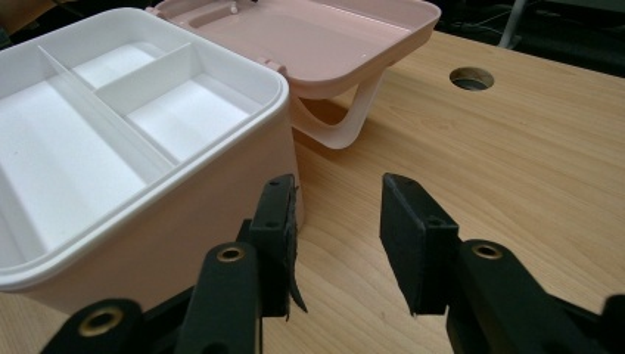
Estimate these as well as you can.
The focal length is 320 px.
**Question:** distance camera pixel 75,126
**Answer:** Around 211 mm.

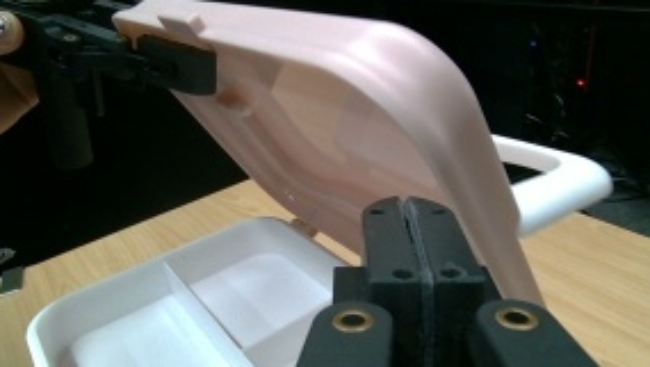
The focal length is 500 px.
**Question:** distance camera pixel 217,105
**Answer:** Around 294 mm.

